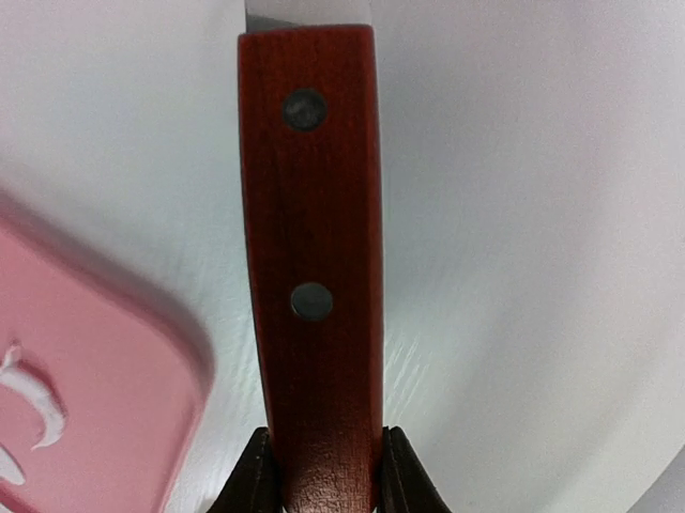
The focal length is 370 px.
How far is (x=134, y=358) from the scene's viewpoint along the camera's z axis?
5.44 inches

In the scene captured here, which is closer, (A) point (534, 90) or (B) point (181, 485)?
(A) point (534, 90)

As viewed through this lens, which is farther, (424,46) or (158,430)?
(158,430)

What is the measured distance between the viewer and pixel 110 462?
162 mm

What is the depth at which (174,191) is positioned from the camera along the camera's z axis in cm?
12.0

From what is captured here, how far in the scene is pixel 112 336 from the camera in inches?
5.33

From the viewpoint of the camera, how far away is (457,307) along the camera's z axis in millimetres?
131

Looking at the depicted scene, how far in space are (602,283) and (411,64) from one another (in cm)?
11.6

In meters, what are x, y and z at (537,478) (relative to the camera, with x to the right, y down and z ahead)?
(0.116, 0.126, 0.162)

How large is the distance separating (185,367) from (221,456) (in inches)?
2.24

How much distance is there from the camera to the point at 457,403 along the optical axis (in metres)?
0.144

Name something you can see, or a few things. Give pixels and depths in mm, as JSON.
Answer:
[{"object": "scraper handle", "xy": [317, 267], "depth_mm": 59}]

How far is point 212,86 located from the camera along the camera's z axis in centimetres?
10.9

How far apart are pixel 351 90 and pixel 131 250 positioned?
0.112 m

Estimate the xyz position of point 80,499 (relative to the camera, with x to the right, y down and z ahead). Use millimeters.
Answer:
(-182, 175, 181)

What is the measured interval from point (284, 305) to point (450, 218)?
8.0cm

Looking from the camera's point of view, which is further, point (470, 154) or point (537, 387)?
point (537, 387)

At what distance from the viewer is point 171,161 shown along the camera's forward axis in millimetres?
117
